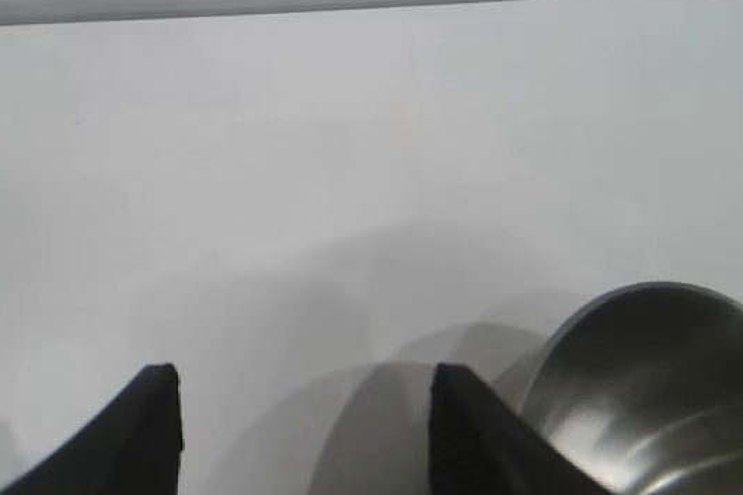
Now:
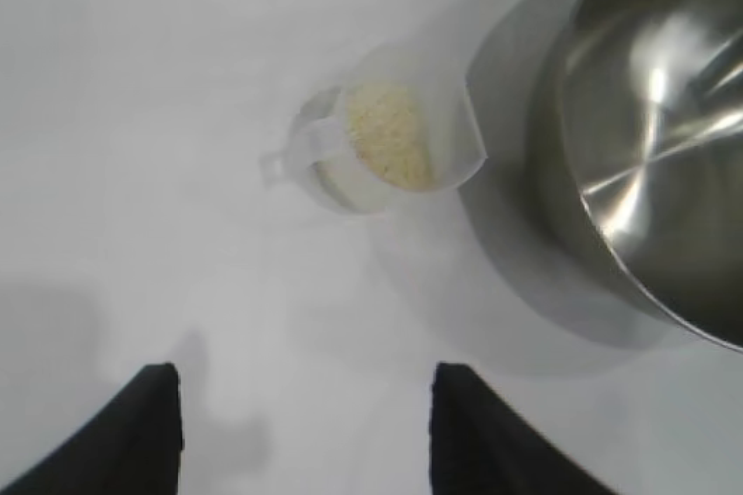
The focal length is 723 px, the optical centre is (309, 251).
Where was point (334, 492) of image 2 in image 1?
out of view
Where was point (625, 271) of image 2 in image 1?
out of view
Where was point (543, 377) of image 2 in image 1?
out of view
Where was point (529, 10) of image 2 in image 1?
[354, 401]
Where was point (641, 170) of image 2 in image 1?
out of view
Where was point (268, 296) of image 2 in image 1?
out of view
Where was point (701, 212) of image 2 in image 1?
out of view
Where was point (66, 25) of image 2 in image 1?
out of view
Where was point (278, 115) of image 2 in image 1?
out of view
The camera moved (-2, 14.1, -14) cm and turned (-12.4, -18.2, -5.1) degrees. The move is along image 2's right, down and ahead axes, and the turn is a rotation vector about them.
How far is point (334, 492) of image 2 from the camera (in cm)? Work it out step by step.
Match in image 1: out of view, so can't triangulate
Estimated depth ≈ 35.3 cm
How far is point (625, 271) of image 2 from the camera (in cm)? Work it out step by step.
Match in image 1: out of view, so can't triangulate
Estimated depth ≈ 30.5 cm
